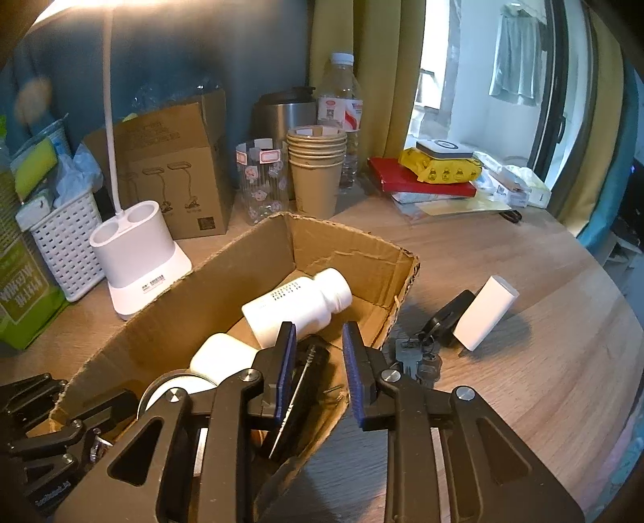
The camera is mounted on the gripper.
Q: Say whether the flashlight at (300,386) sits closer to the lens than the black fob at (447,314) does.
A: yep
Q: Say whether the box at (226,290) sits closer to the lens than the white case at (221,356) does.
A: nope
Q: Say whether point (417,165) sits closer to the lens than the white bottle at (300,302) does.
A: nope
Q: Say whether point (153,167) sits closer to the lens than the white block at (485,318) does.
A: nope
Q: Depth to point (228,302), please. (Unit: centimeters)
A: 18.8 centimeters from the camera.
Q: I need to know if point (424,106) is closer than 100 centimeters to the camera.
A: nope
